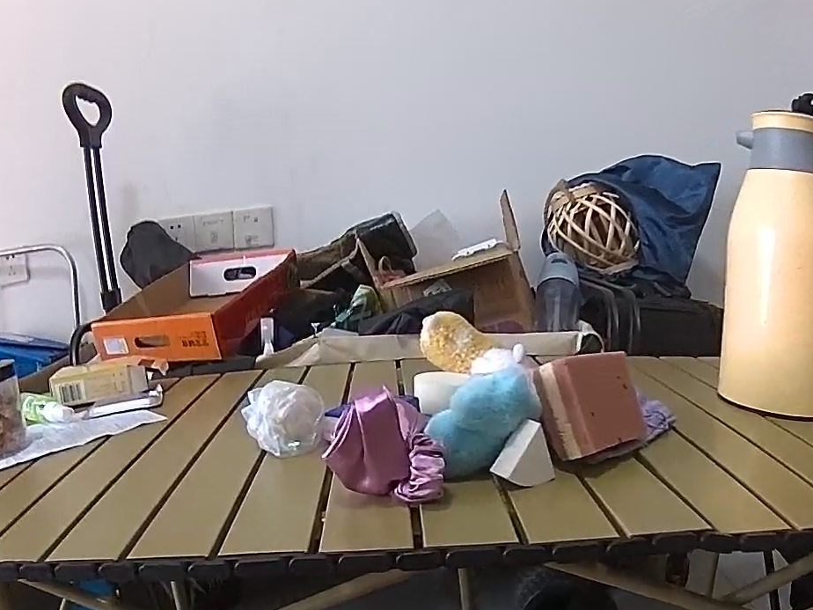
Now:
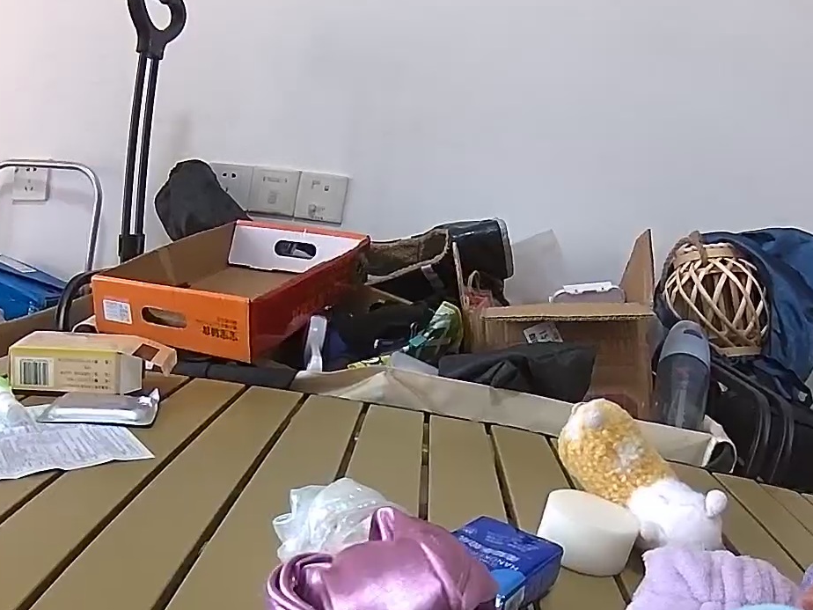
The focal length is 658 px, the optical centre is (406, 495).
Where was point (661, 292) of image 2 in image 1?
[546, 238]
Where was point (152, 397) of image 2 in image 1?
[157, 390]
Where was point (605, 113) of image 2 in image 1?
[467, 102]
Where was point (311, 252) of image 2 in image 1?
[252, 272]
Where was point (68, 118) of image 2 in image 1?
[31, 209]
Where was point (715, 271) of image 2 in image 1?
[583, 208]
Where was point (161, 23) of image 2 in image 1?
[93, 119]
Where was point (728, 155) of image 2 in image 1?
[580, 108]
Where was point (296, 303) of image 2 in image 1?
[247, 310]
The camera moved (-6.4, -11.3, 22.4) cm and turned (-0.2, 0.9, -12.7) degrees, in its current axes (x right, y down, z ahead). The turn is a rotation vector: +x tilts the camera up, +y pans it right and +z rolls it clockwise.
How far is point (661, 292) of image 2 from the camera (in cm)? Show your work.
Same point in image 1: (546, 238)
Lens distortion: too large to triangulate
Depth by eye ≈ 107.8 cm
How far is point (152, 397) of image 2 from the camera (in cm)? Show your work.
Same point in image 1: (157, 390)
Lens distortion: too large to triangulate
Depth by eye ≈ 52.5 cm
